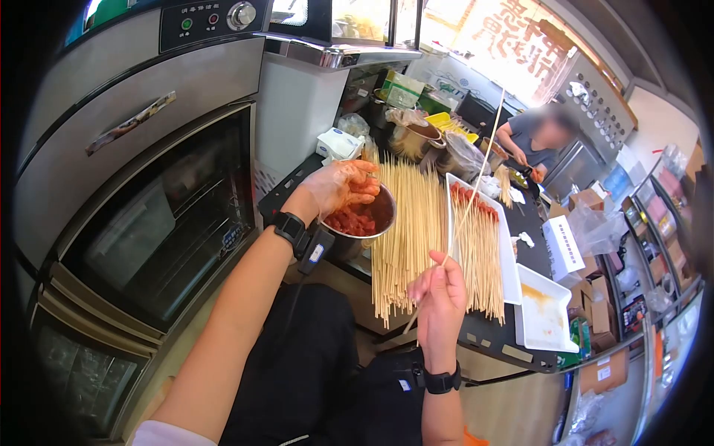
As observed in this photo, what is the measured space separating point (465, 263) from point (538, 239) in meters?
0.537

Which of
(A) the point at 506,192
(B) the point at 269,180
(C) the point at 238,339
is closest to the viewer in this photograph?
(C) the point at 238,339

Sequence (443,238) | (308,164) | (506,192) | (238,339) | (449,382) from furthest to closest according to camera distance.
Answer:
(506,192) → (308,164) → (443,238) → (449,382) → (238,339)

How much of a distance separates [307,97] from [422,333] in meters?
0.481

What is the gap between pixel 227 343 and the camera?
18.2 centimetres

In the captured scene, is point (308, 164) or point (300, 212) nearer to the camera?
point (300, 212)

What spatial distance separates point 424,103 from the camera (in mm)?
1092

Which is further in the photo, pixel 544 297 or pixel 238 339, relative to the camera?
pixel 544 297

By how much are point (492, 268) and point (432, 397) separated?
0.373m

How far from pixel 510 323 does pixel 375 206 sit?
461mm

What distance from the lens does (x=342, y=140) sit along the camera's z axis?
1.908 ft

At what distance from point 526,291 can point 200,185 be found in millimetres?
1019

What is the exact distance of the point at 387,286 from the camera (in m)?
0.421

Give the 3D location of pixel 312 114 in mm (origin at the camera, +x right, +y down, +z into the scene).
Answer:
(-118, -262, 495)

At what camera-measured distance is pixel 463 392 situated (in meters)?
0.723

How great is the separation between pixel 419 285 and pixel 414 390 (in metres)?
0.171

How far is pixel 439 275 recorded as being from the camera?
0.262 m

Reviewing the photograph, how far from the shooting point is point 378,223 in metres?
0.465

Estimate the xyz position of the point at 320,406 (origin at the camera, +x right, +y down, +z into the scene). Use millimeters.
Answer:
(-78, 340, 320)

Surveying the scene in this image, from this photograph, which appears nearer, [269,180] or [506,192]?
[269,180]

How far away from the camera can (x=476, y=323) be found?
43.7 centimetres

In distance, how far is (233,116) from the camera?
0.418 m

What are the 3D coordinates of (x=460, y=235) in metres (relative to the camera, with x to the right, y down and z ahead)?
(0.251, 0.029, 0.544)
